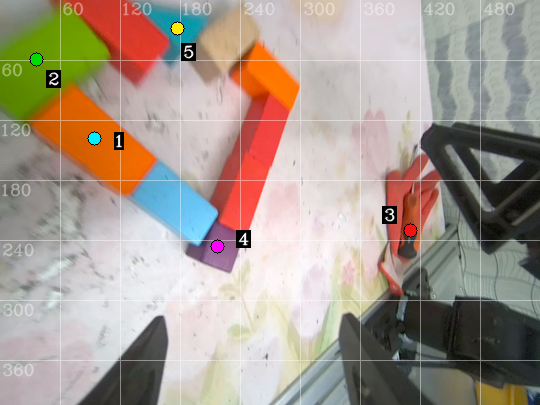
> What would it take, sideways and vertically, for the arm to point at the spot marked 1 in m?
Left: 0.093 metres, then up: 0.042 metres.
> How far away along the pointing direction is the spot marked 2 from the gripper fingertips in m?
0.088 metres.
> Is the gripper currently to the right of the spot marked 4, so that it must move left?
Yes.
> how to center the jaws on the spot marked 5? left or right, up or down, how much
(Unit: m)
Left: 0.055 metres, then up: 0.097 metres.
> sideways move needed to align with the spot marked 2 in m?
Left: 0.115 metres.
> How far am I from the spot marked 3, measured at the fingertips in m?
0.396 metres.
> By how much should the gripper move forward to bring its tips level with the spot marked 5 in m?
0.149 metres.
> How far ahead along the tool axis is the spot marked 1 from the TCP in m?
0.085 metres.
